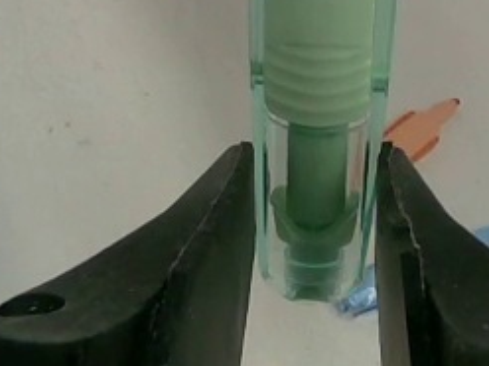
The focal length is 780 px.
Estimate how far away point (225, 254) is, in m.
0.105
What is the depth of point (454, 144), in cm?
48.6
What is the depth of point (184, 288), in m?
0.082
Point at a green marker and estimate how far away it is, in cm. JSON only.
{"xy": [320, 16], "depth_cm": 12.9}
